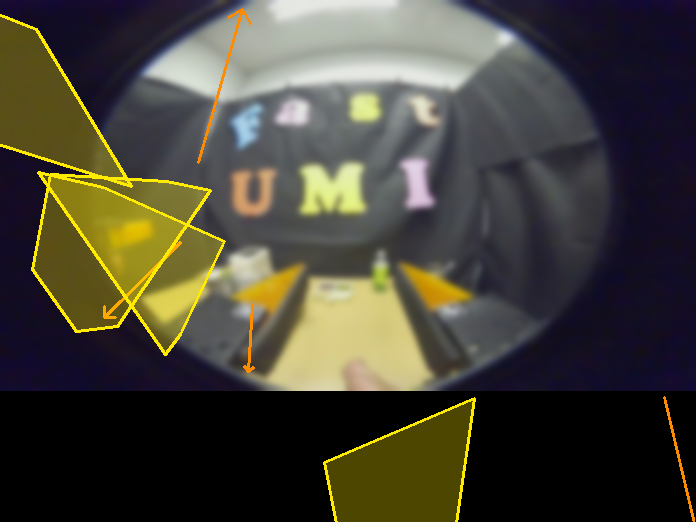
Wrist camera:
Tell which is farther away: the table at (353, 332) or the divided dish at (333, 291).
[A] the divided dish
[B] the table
[A]

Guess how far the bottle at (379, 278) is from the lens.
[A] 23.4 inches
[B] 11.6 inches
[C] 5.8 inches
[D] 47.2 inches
[A]

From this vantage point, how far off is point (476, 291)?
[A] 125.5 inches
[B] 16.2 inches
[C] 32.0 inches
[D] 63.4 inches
[C]

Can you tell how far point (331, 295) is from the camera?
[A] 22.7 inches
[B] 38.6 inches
[A]

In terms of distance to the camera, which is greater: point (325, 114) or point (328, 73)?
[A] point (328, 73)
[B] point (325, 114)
[A]

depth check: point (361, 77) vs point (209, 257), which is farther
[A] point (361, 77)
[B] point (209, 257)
[A]

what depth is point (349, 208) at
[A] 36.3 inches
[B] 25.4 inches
[A]

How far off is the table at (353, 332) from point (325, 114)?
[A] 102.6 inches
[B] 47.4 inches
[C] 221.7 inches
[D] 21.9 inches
[B]

